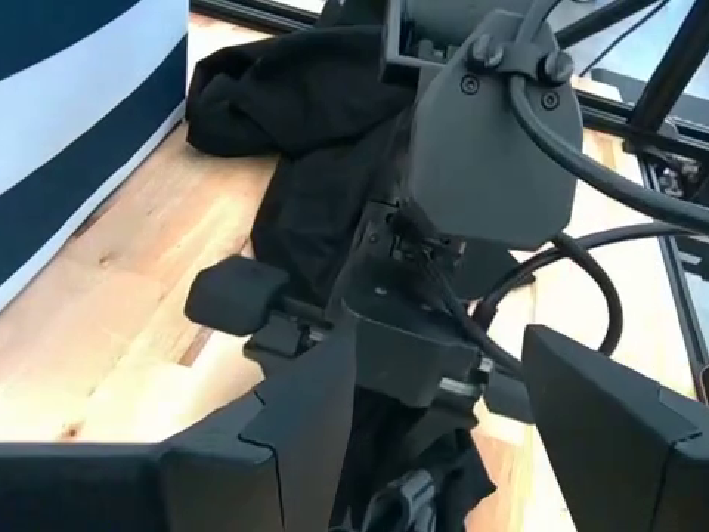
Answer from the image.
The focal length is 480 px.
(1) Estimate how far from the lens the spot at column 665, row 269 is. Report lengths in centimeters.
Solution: Roughly 46.2 cm.
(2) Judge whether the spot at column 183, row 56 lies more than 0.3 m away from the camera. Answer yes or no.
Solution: yes
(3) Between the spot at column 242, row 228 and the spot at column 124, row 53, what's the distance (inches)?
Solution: It's about 6.0 in.
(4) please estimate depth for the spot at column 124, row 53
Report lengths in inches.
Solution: Looks like 13.8 in.
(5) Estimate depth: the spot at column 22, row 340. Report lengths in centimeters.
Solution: Looks like 32.8 cm.
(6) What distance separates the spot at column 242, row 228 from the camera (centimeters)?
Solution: I'd estimate 42.5 cm.
